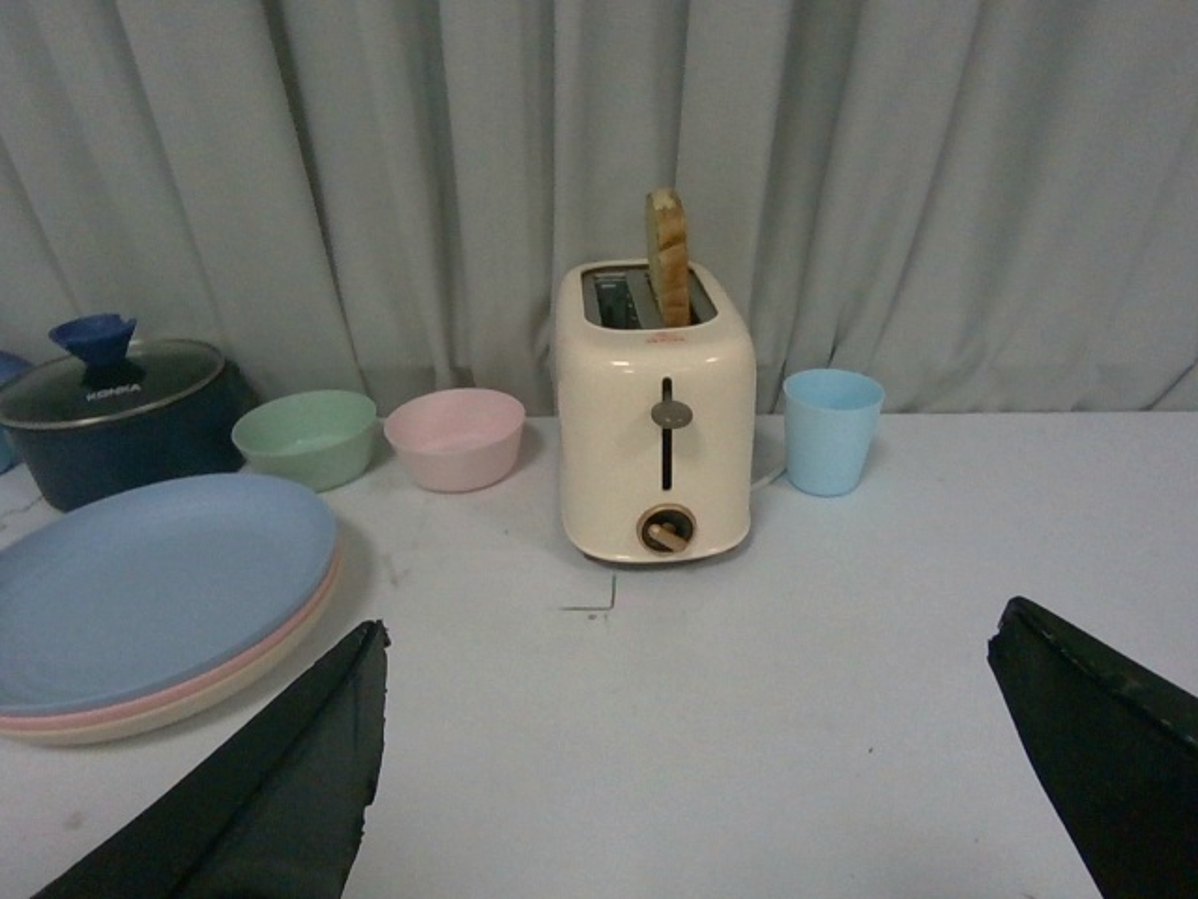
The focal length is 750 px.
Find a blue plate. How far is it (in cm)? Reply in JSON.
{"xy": [163, 579], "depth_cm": 50.5}
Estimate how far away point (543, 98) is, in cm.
55.8
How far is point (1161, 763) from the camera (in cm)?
7.3
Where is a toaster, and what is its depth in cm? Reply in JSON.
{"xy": [656, 401], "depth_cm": 44.6}
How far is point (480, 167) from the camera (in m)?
0.57
